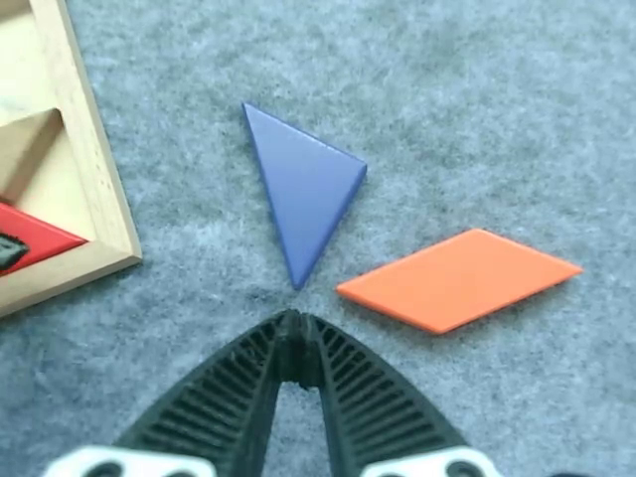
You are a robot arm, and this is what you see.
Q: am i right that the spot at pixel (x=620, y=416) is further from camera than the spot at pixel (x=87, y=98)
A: no
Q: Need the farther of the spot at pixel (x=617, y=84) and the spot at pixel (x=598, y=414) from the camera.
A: the spot at pixel (x=617, y=84)
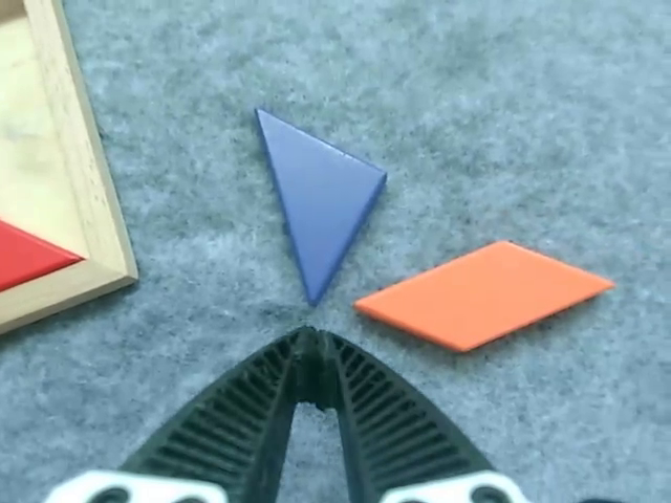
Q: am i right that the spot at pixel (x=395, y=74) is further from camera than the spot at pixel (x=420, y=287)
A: yes
